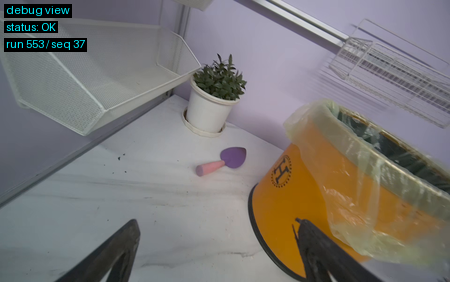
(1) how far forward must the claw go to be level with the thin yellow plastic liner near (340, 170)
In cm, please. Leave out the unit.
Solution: 9.1
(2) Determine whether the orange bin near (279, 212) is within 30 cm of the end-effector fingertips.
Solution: yes
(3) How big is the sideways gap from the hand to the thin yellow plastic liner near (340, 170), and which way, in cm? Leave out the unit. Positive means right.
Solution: +14.4
